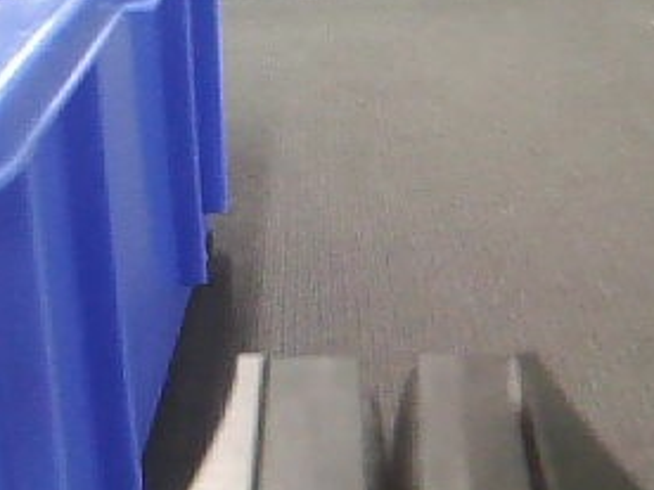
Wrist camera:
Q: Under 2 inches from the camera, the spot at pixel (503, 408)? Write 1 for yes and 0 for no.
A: 0
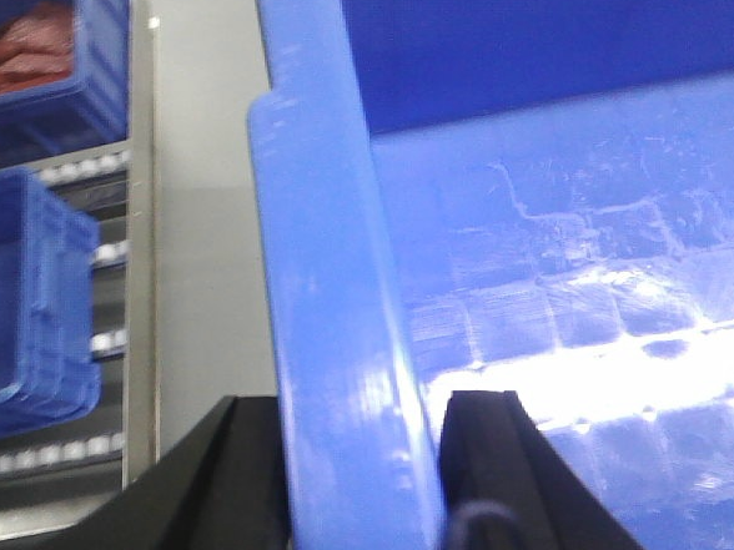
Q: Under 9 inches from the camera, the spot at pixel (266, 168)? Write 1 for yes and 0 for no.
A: 1
